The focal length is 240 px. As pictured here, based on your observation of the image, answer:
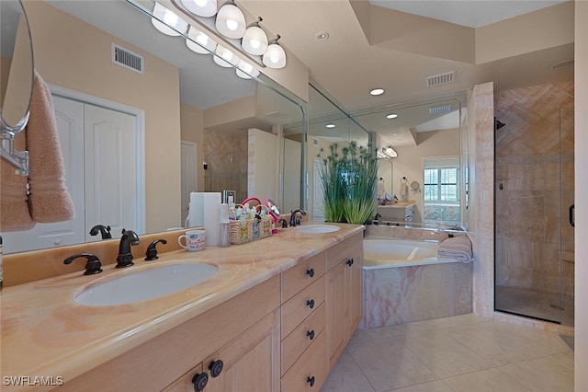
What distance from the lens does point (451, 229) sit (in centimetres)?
298

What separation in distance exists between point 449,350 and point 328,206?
1.60 metres

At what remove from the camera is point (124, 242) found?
0.92 meters

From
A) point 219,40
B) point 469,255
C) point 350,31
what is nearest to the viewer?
point 219,40

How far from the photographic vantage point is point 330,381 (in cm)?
156

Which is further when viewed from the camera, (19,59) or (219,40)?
(219,40)

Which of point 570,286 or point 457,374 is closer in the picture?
point 457,374

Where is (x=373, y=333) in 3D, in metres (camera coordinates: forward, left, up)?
(2.11, -0.69, -1.19)

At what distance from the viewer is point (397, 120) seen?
3416 mm

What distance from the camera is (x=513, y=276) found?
282 cm

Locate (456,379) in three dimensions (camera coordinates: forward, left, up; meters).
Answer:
(1.57, -1.04, -1.18)

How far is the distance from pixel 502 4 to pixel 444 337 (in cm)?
263

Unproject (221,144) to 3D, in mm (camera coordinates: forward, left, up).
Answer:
(1503, 444, 319)

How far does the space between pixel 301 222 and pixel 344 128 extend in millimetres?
1784

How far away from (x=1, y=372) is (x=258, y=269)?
0.59 metres

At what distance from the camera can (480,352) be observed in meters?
1.83

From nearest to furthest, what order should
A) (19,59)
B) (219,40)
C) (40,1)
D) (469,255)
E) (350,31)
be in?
(19,59) < (40,1) < (219,40) < (350,31) < (469,255)

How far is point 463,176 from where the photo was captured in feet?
9.48

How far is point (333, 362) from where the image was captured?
1521mm

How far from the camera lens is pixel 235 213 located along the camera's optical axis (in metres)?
1.38

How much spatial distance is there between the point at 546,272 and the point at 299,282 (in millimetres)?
3151

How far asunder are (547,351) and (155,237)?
2.81m

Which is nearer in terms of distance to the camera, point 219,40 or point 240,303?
point 240,303
